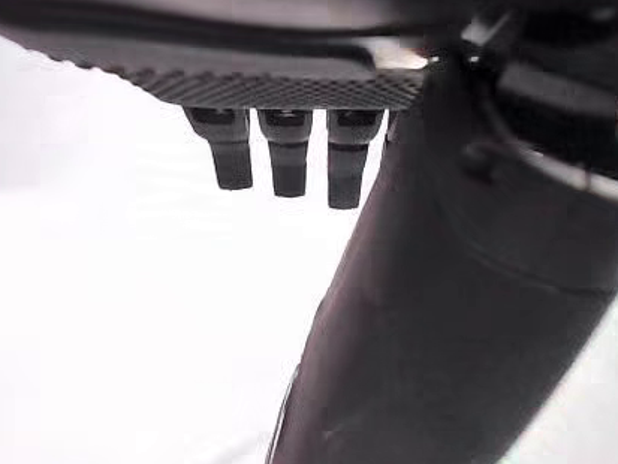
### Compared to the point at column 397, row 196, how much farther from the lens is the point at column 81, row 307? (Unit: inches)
roughly 23.9 inches

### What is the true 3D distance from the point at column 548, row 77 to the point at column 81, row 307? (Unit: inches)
roughly 28.8 inches

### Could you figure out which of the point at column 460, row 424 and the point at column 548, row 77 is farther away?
the point at column 460, row 424

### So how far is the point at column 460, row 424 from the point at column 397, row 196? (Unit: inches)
roughly 1.6 inches

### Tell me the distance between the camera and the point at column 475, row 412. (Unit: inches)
roughly 2.8 inches

